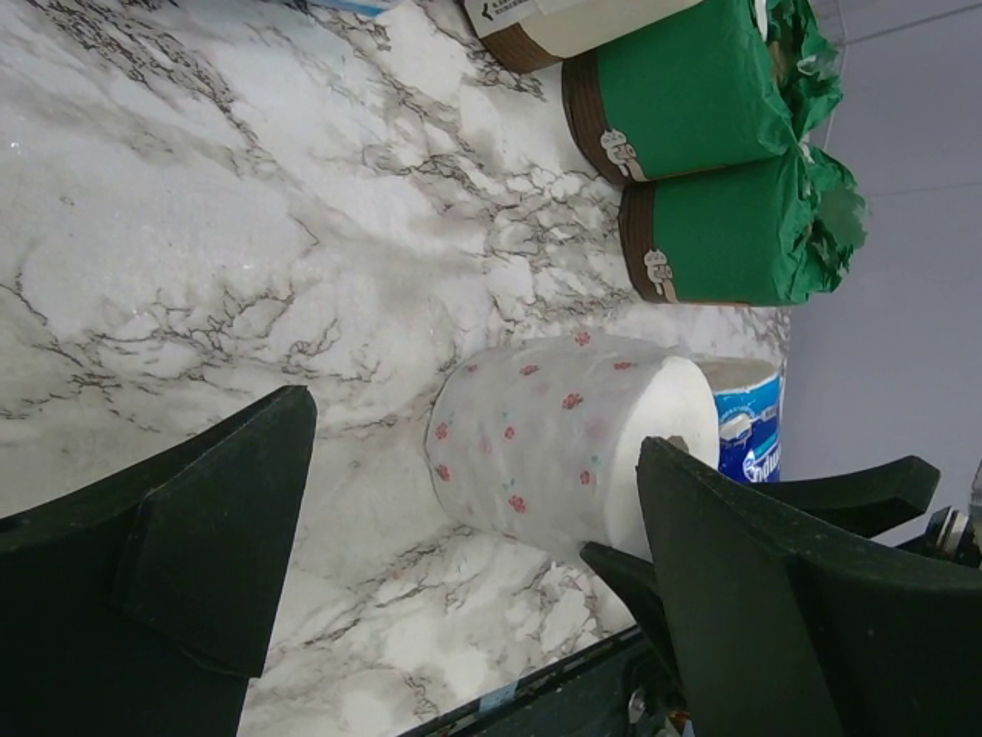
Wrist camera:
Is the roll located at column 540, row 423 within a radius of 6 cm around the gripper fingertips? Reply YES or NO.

NO

